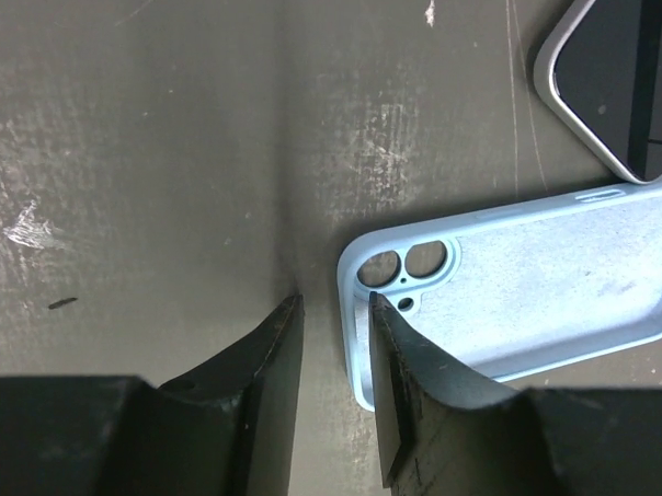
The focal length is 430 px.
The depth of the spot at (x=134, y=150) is 0.12 metres.
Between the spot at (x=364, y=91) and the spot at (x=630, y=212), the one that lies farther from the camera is the spot at (x=630, y=212).
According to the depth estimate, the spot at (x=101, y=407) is 0.03 metres from the camera.
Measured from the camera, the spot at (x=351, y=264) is 0.14 metres away.
